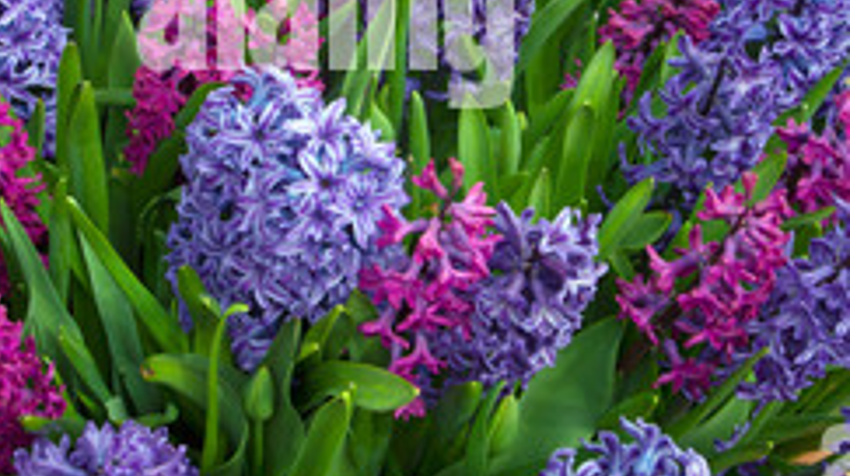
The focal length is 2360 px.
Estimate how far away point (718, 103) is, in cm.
135.0
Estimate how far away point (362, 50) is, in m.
1.42
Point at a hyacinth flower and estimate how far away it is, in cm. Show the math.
Location: (278, 204)
Opposite edges: (250, 369), (295, 78)
Span in pixels = sqrt((295 - 250)^2 + (369 - 78)^2) = 294 px
True span ≈ 15.6 cm
Depth = focal length * true span / span in pixels = 2360 * 15.6 / 294 = 125.2 cm
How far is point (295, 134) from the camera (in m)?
1.25
